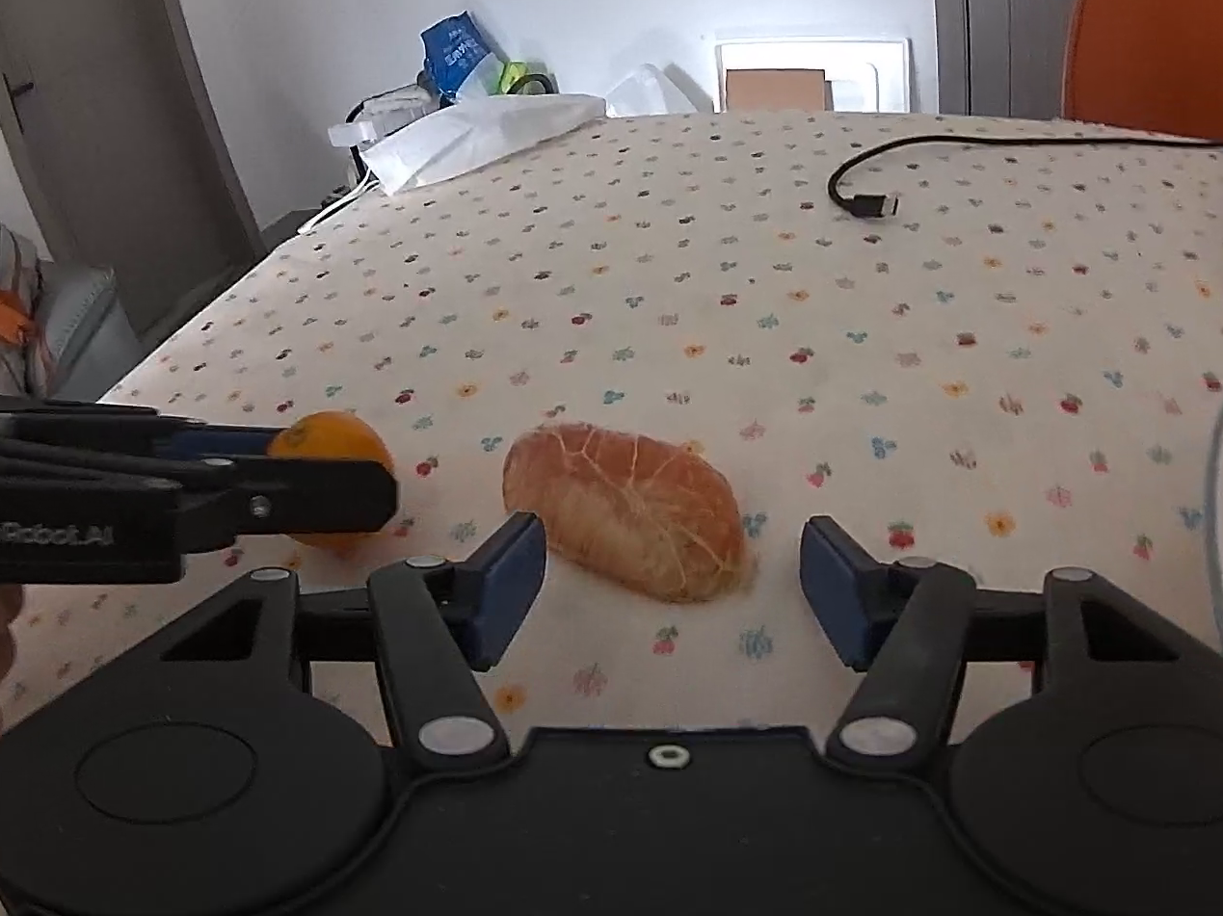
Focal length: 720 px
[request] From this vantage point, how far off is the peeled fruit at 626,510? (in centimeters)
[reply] Estimated at 17.3 centimeters.
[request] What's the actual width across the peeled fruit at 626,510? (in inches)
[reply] About 1.5 inches, judging by the image.
